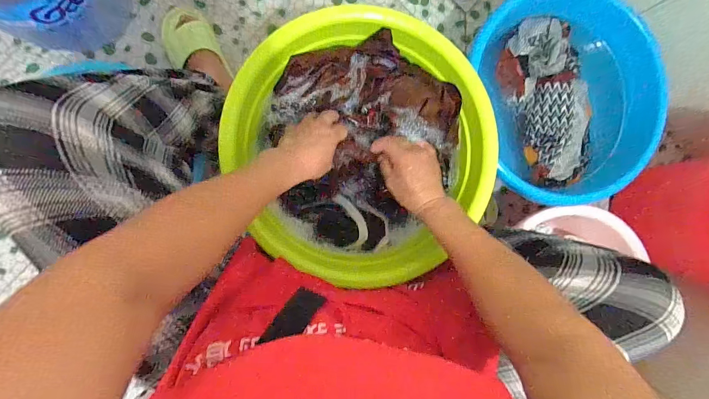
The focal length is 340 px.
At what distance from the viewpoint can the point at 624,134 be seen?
743mm

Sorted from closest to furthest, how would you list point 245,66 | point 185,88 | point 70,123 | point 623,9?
point 70,123, point 245,66, point 185,88, point 623,9

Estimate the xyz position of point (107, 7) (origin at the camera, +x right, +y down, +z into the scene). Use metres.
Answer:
(-0.500, -0.388, 0.689)

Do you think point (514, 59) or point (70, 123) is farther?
point (514, 59)

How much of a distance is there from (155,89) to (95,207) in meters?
0.209

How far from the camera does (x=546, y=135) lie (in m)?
0.719

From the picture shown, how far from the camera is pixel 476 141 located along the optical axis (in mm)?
516

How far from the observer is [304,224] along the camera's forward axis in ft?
1.755

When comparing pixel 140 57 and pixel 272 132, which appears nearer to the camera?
pixel 272 132

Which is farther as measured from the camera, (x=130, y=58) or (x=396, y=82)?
(x=130, y=58)

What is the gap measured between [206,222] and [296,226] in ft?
0.720

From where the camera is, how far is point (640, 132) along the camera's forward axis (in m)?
0.716

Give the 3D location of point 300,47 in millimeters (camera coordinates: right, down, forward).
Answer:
(-78, -221, 492)

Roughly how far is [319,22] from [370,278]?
0.370 metres

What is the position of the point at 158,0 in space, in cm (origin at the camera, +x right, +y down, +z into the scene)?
(-42.3, -43.0, 73.4)

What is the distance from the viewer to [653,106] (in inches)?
27.30

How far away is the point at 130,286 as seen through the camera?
24.4cm

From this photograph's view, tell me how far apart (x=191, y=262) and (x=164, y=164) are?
0.186 meters

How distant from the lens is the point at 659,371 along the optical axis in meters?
0.831

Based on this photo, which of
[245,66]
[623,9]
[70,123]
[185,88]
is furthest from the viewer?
[623,9]

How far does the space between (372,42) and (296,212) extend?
28.3 centimetres

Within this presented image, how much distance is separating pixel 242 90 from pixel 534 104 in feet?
1.970

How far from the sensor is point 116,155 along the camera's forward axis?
348 millimetres
